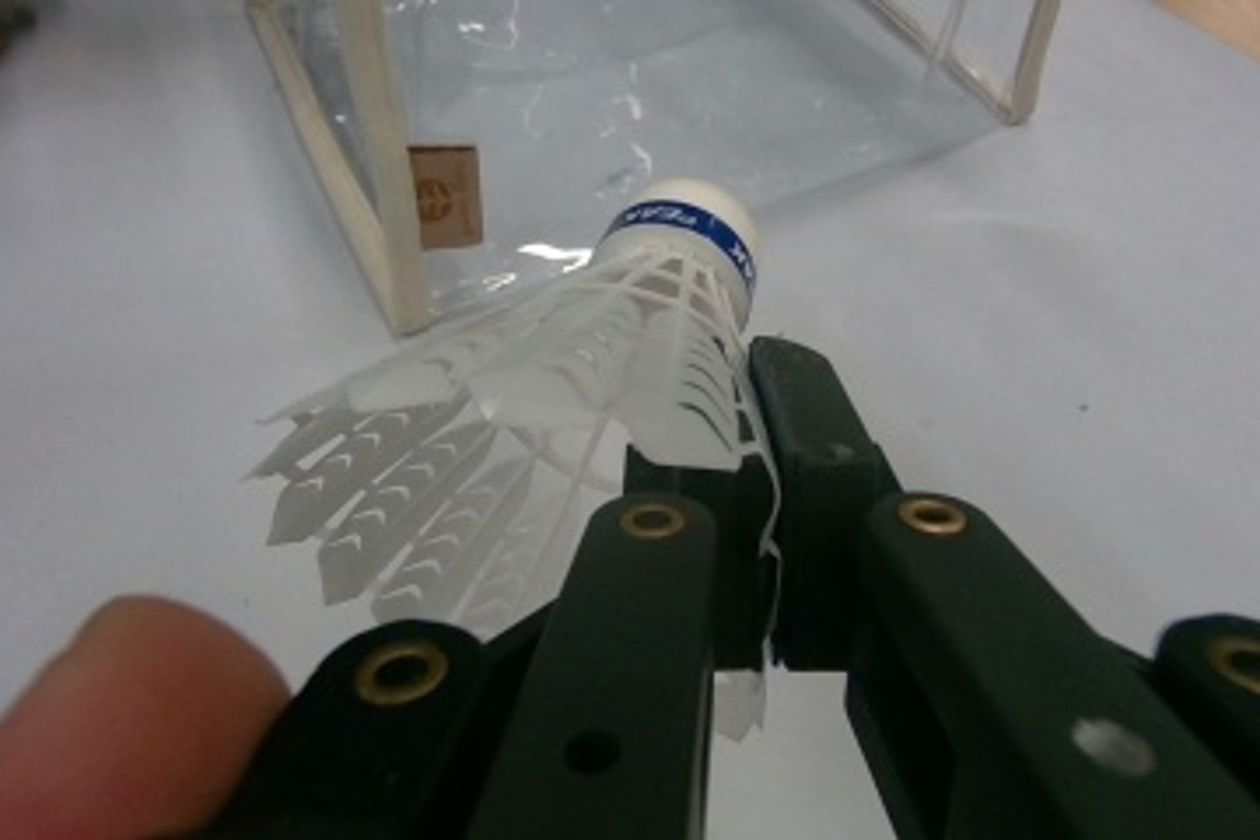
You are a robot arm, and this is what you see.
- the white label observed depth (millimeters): not visible
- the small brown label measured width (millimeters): 16
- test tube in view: no
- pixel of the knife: not in the image
